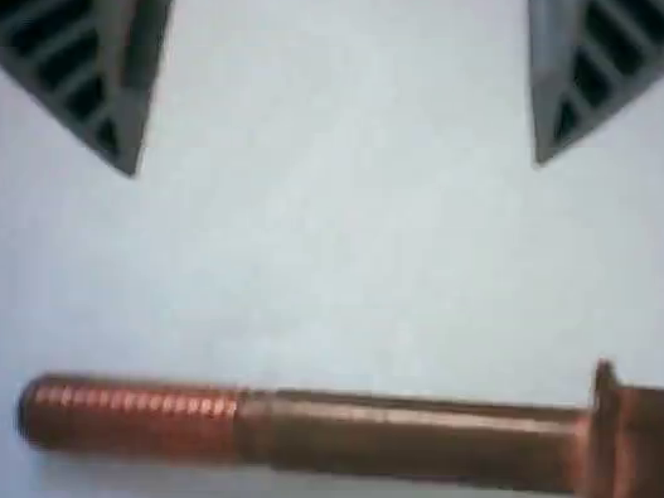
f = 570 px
### Along the viewing direction, how far away is the point at <33, 165> in cm? Leave out the unit.
18.6

### whats closer to the camera the point at <11, 100> or the point at <513, 68>
point at <513, 68>

### What distance is there between the point at <110, 206> and the point at <33, 165> in cm? Leave out the unit.
2.6

### I'd like to know the distance between the point at <513, 68> and the point at <37, 174>. In cm, please. Leave out the unit.
14.9

### I'd like to know the distance between the point at <11, 100> and the point at <6, 139>. In cm, please. Leave out the unit.
1.4

### How far is the point at <6, 139> from where the picture was taken in cm? Leave out the unit.
18.2

